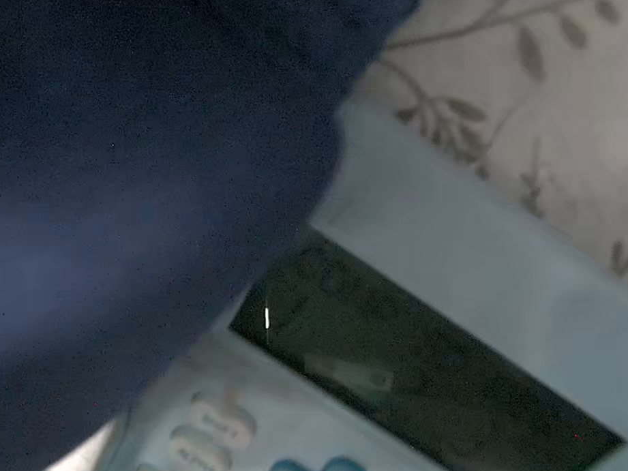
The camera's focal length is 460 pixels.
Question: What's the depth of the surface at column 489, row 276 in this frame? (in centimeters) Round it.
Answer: About 6 centimeters.

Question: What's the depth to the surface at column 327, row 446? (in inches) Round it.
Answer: 3 inches, roughly.

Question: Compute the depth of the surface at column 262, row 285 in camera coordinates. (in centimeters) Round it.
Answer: 7 centimeters.

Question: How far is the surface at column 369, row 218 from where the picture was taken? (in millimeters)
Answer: I'd say 63 millimeters.

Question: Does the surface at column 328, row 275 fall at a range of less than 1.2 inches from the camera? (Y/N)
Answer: N

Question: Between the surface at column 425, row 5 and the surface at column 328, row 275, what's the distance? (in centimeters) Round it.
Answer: Close to 4 centimeters.

